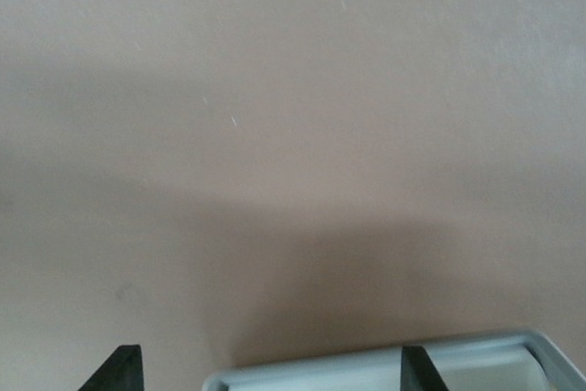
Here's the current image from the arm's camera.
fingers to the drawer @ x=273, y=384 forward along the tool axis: 19 cm
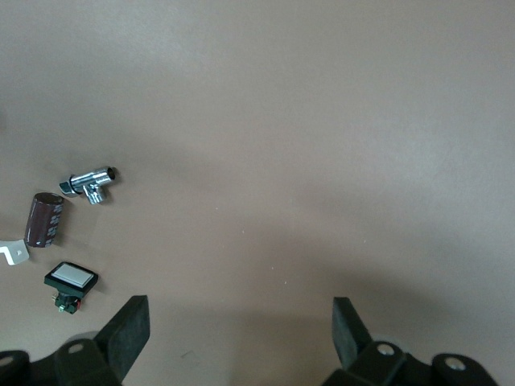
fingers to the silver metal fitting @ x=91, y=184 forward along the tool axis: 19 cm
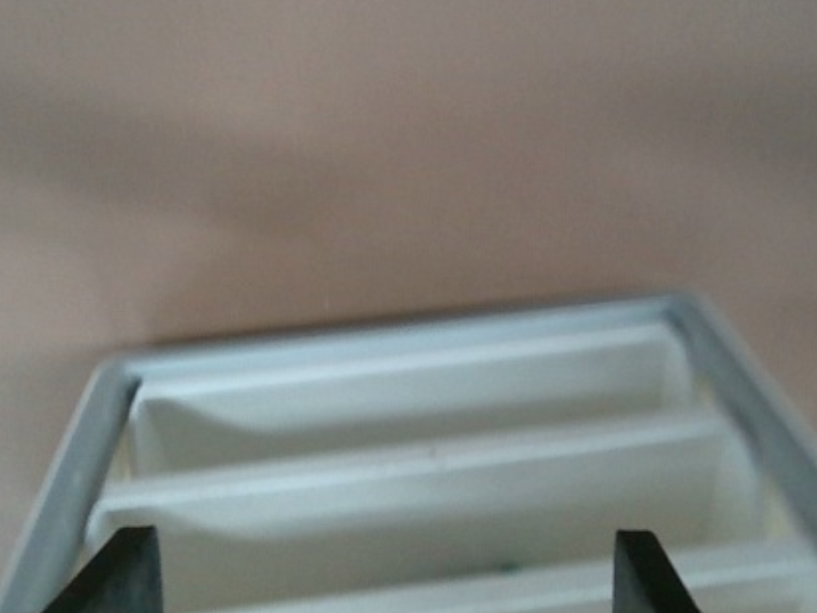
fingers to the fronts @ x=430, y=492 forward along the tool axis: 14 cm
